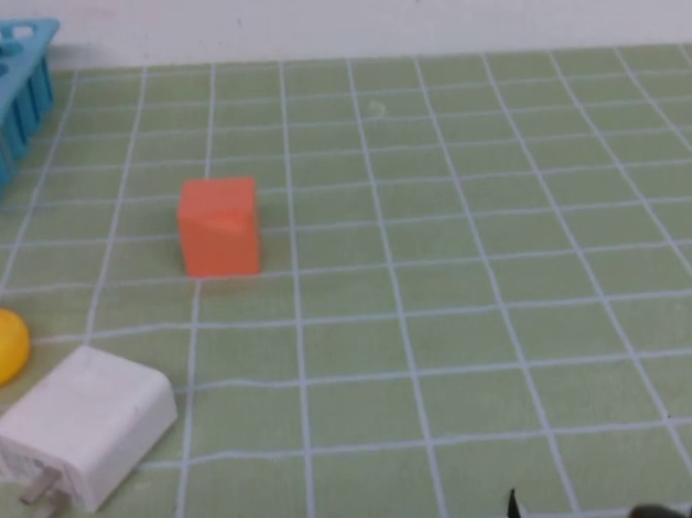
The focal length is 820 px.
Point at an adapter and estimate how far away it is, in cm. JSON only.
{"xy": [80, 428], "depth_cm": 30.6}
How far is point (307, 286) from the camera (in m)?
0.417
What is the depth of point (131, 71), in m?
0.610
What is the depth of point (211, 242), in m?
0.408
